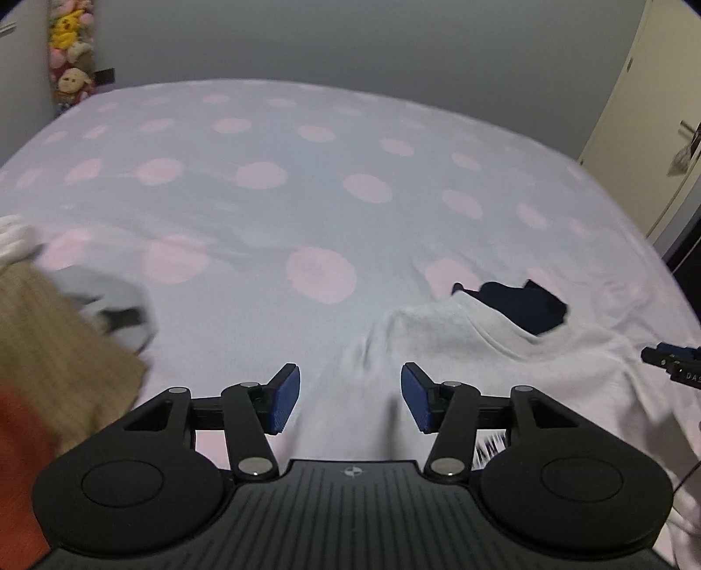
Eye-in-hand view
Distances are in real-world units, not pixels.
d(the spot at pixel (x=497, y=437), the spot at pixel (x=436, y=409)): 17 centimetres
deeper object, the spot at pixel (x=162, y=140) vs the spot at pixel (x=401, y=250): the spot at pixel (x=162, y=140)
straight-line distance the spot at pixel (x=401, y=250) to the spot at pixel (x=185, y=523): 32 centimetres
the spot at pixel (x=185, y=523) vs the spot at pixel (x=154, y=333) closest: the spot at pixel (x=185, y=523)
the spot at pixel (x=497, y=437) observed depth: 22 centimetres
